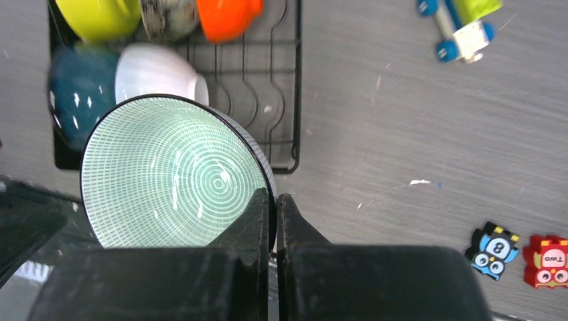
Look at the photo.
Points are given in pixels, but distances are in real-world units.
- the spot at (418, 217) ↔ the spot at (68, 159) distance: 46.0 cm.
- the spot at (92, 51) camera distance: 28.4 cm.
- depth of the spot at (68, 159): 34.2 cm.
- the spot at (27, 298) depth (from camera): 42.3 cm.
